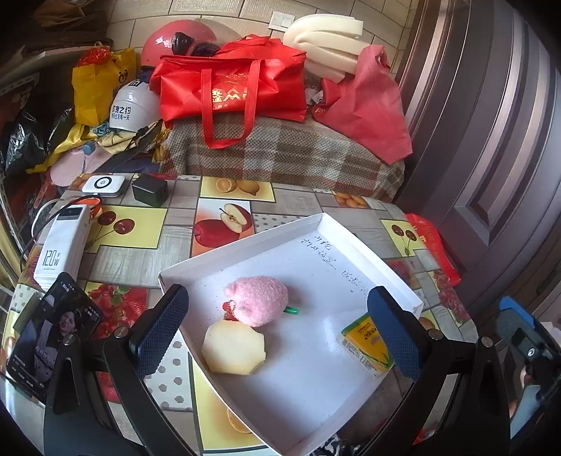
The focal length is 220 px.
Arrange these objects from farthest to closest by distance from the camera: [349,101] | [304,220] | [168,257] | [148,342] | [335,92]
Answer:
[335,92] > [349,101] > [304,220] > [168,257] > [148,342]

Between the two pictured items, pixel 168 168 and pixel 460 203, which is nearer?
pixel 168 168

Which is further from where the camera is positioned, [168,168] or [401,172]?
[401,172]

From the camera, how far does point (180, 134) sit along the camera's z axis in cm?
49.1

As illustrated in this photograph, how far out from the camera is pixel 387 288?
1.081ft

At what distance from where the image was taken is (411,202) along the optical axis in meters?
0.721

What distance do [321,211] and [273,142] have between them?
0.230 m

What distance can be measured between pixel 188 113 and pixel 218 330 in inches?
18.43

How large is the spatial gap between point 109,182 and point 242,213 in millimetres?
292

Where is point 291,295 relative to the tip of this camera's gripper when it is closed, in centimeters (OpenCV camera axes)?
(2.1, 5.8, 16.4)

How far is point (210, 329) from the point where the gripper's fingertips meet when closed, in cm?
12.5

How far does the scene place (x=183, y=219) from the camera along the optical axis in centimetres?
35.4

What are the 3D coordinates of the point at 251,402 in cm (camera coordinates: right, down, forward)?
(-2.8, 18.4, 17.5)

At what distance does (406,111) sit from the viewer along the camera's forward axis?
60.7cm

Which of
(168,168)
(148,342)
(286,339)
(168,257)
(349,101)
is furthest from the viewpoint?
(168,168)

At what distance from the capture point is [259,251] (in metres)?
0.334

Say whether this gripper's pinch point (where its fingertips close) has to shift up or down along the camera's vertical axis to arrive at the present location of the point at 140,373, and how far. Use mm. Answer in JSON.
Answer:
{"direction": "down", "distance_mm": 17}

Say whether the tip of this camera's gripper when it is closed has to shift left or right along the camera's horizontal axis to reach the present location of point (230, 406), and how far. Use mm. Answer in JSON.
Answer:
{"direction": "left", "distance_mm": 42}

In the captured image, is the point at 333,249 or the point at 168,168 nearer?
the point at 333,249

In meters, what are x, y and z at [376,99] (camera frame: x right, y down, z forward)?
(0.280, -0.368, 0.486)

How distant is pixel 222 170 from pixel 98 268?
1.407ft

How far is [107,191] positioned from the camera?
0.321 meters

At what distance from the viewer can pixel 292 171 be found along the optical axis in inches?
23.88

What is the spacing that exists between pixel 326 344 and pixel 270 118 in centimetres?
53.2

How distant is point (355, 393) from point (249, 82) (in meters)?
0.592

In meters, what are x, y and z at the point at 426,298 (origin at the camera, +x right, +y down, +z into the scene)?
(0.305, 0.141, 0.348)

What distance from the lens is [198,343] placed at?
0.686 ft
